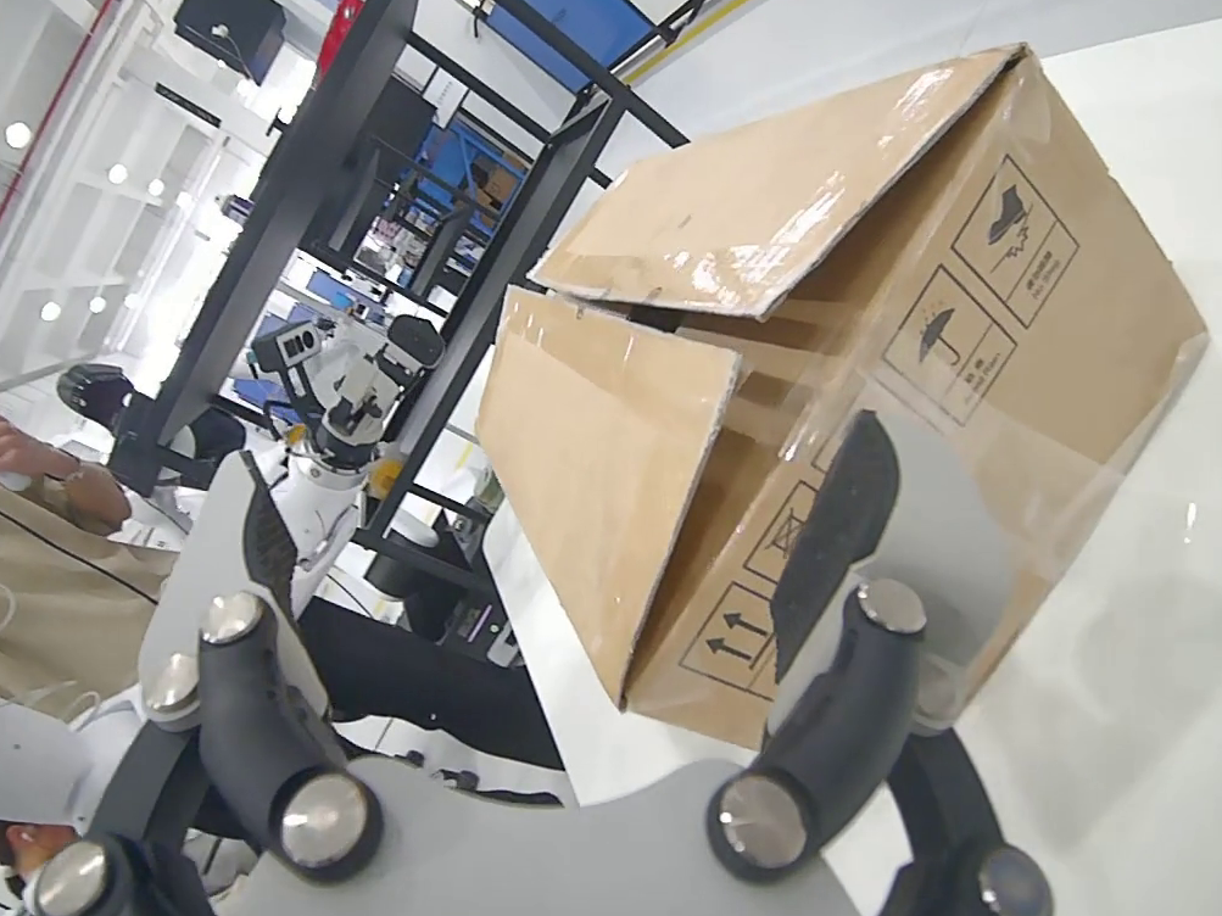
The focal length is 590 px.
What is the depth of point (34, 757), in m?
0.456
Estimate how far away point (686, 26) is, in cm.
350.1
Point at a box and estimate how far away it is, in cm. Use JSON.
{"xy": [927, 244], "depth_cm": 18.0}
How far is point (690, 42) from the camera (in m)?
3.353
